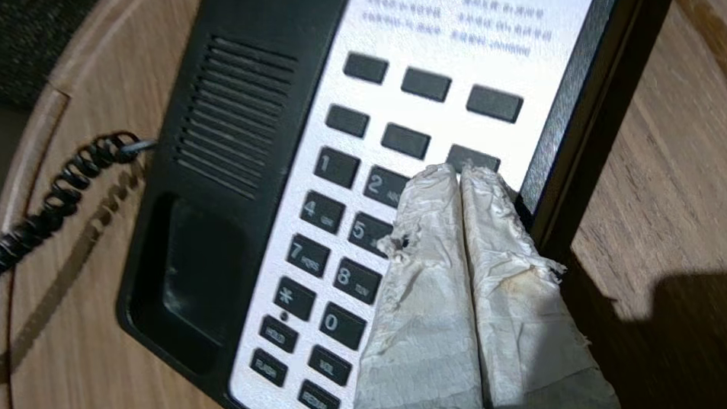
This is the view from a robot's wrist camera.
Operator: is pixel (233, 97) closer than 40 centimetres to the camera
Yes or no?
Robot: Yes.
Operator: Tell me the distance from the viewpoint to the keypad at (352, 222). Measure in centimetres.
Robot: 15.2
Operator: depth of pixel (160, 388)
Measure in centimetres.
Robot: 23.6
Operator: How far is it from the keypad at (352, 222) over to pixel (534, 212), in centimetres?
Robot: 5.5
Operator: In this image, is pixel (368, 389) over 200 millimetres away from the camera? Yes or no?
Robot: No.
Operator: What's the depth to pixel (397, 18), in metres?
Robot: 0.150
